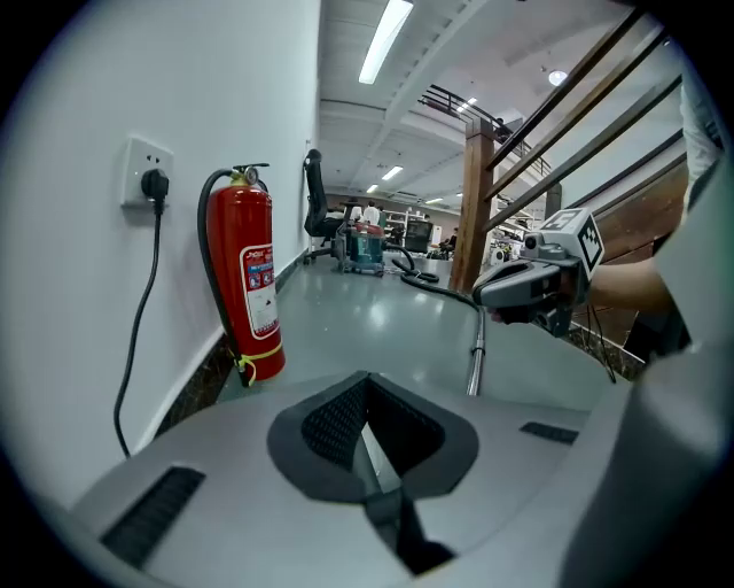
Q: What's the distance from my viewpoint to point 492,368, in metres? Round it. Number only.
A: 0.4
Q: Depth comparison between point 398,157 and point 398,276: which is farther?
A: point 398,157
Q: How far from the camera would you say point 499,229 is, in metres? Round it. Number only.
A: 3.7
Q: Find the distance between point 319,184 and point 471,188. Give it in metres. Round it. Number only.
A: 1.3
Q: What depth would a depth sensor at the camera report for point 471,188, in metres? Round it. Number only.
A: 1.0
